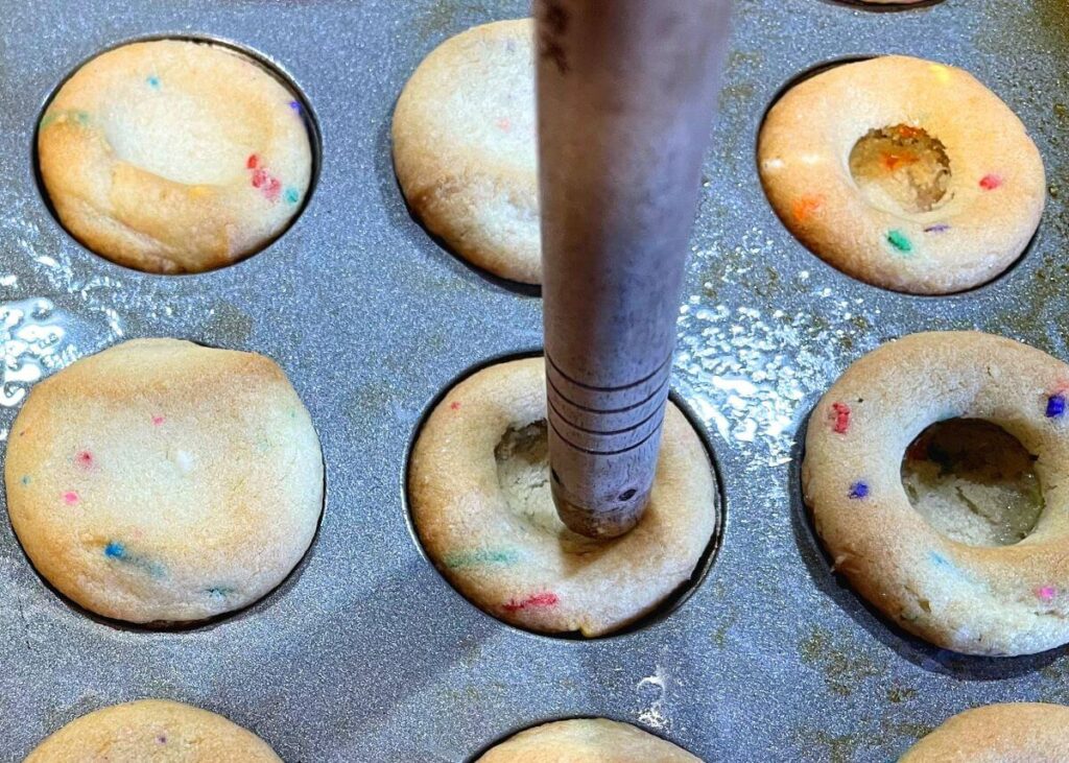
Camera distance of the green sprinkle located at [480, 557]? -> 0.240m.
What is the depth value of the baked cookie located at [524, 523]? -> 0.248m.
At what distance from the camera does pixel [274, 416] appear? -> 0.247m.
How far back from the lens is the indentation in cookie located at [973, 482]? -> 0.256m.
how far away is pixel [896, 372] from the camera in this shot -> 0.251m.
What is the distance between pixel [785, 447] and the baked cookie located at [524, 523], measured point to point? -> 0.043m.
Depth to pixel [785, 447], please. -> 0.254m.
